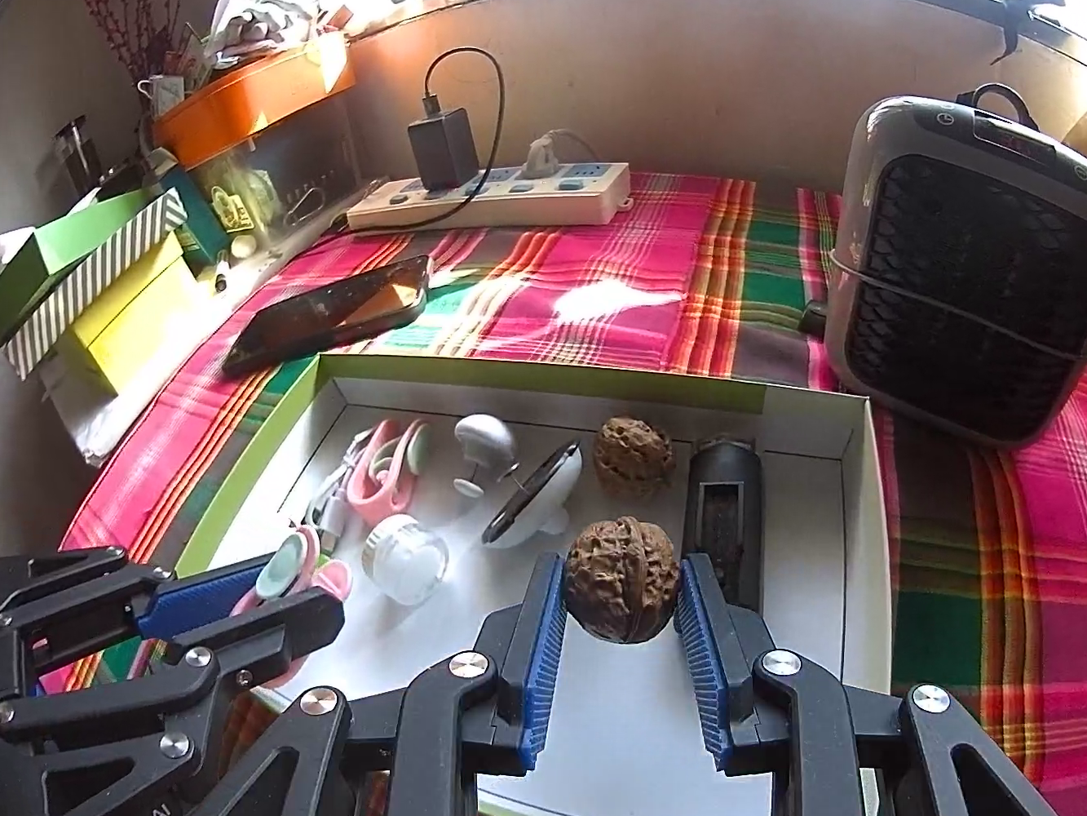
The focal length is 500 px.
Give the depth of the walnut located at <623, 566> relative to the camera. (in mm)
108 millimetres.
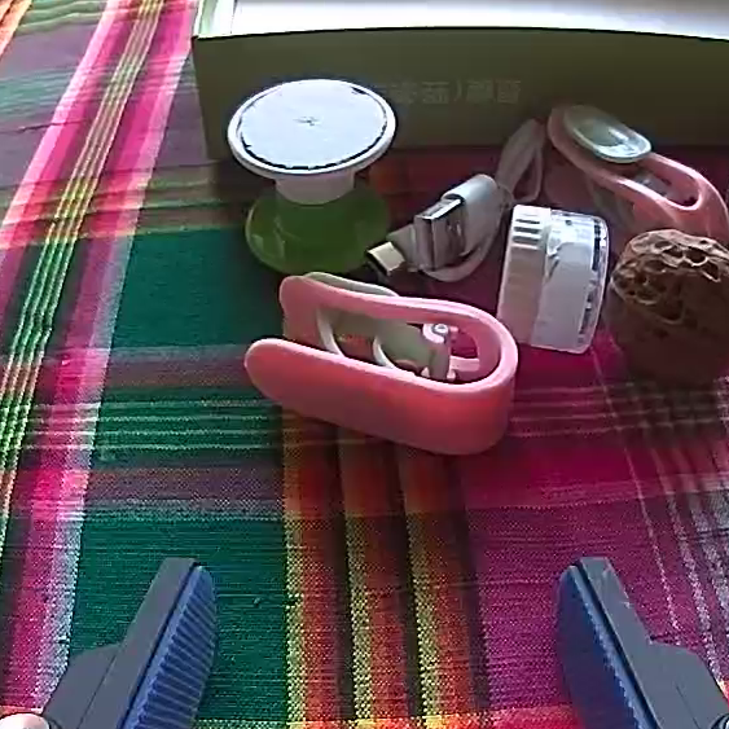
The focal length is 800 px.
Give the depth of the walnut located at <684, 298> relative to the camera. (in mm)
139 millimetres.
